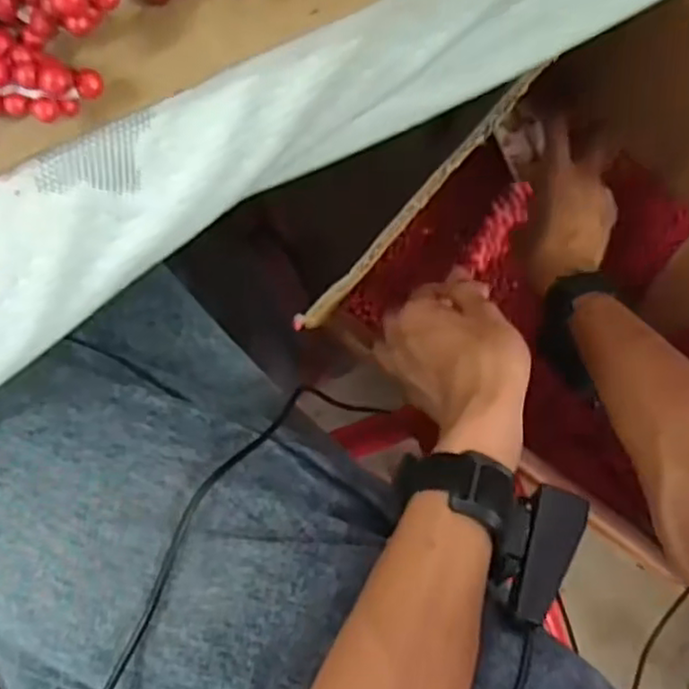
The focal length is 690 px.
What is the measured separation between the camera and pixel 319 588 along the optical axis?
311 mm

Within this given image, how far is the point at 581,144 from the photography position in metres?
0.588

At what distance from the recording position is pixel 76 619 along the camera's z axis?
27.9 cm

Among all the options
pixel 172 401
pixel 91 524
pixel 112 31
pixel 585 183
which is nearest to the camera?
pixel 112 31

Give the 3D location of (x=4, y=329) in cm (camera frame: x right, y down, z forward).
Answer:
(-11.2, -0.5, 22.7)

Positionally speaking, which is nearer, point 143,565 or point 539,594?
point 143,565

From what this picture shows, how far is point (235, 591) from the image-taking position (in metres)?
0.293

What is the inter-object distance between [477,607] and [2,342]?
0.232 meters

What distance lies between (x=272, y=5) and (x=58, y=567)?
0.735 feet

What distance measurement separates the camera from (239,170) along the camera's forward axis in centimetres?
21.8

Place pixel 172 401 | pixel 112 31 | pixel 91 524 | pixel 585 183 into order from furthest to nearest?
1. pixel 585 183
2. pixel 172 401
3. pixel 91 524
4. pixel 112 31

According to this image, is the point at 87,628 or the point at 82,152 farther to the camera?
the point at 87,628

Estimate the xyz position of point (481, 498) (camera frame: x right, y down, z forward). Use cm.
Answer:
(6.5, 7.3, 32.6)

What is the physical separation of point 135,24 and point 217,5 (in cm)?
2.2

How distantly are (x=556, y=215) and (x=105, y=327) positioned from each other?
37.8 cm

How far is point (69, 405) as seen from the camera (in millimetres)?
300

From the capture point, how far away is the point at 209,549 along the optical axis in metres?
0.289

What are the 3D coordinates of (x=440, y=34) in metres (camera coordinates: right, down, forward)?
(0.030, -0.097, 0.215)

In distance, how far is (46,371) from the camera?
1.004 ft

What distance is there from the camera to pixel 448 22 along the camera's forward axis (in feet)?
0.692

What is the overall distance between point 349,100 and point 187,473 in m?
0.173

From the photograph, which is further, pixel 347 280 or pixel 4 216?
pixel 347 280

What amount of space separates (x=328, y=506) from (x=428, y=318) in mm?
130
